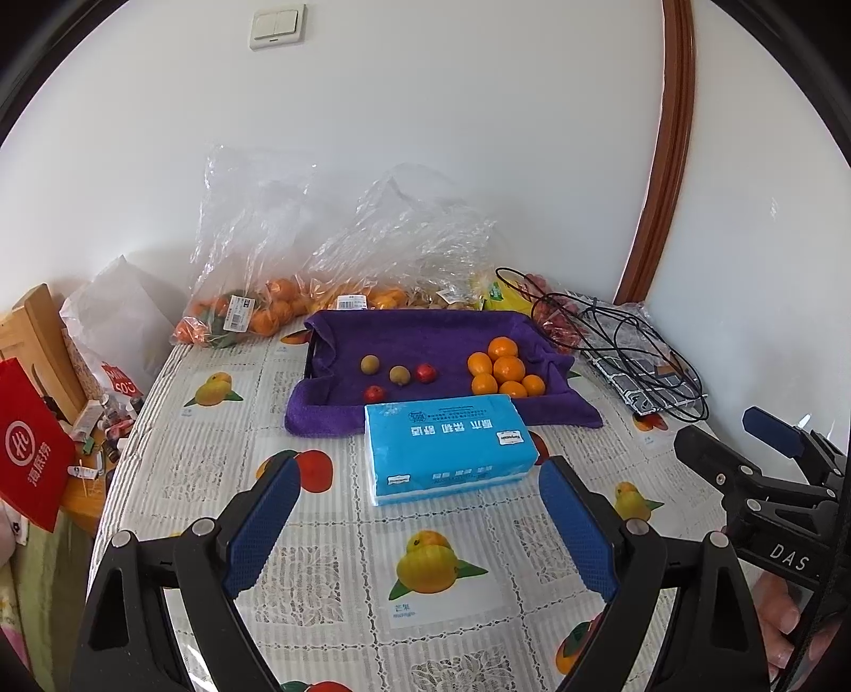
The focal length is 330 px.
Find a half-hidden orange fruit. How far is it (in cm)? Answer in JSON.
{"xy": [500, 347], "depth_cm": 44.7}
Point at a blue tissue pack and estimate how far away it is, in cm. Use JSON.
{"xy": [435, 447], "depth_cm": 28.0}
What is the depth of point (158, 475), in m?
0.266
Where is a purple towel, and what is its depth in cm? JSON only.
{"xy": [338, 339], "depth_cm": 47.6}
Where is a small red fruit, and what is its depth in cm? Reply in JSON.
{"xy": [424, 373], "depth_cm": 41.5}
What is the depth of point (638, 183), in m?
0.532
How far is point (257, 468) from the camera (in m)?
0.303
